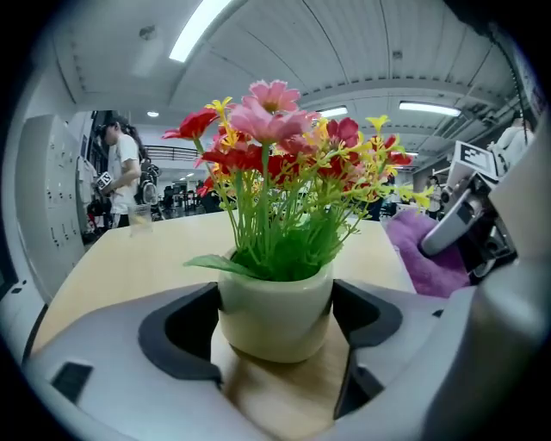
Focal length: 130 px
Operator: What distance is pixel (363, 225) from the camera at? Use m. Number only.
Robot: 0.592
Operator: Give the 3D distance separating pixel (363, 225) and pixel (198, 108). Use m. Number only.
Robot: 3.748
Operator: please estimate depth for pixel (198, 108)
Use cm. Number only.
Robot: 217.5
